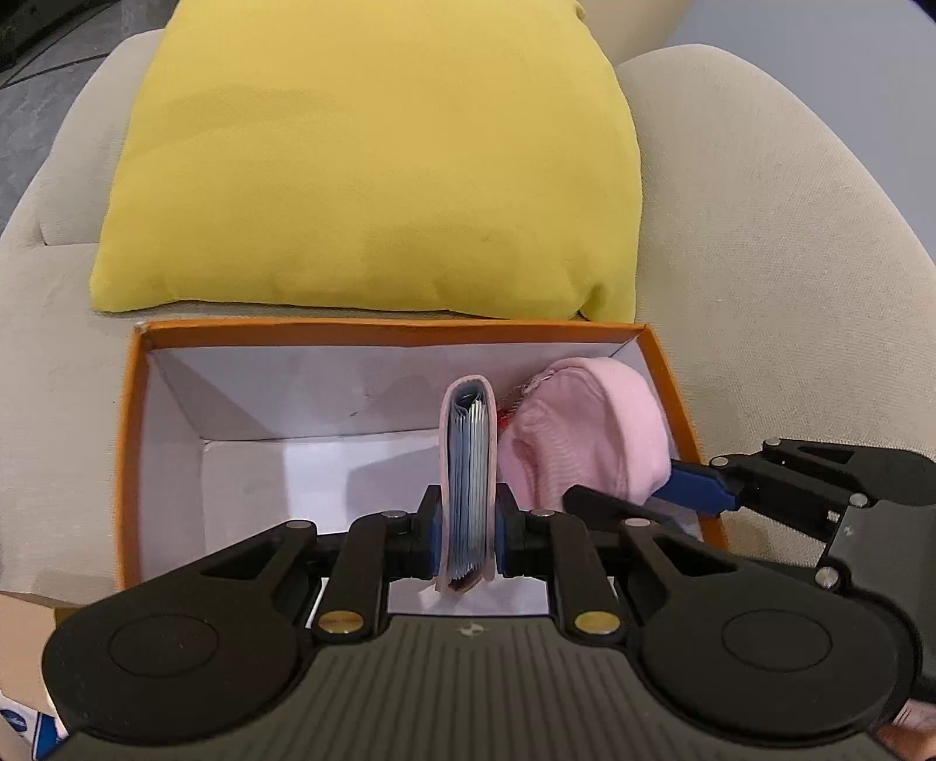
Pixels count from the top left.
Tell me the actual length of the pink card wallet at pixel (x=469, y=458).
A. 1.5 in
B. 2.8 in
B
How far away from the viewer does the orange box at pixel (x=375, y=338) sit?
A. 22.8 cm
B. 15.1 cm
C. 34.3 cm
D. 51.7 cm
B
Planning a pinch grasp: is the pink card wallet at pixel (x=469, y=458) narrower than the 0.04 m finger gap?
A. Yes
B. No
A
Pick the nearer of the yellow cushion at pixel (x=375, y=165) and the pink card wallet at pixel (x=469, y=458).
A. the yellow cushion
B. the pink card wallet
B
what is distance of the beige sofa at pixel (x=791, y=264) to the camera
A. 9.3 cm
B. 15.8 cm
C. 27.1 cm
C
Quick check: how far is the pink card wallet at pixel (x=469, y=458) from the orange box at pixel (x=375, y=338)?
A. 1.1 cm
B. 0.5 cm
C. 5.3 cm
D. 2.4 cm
C
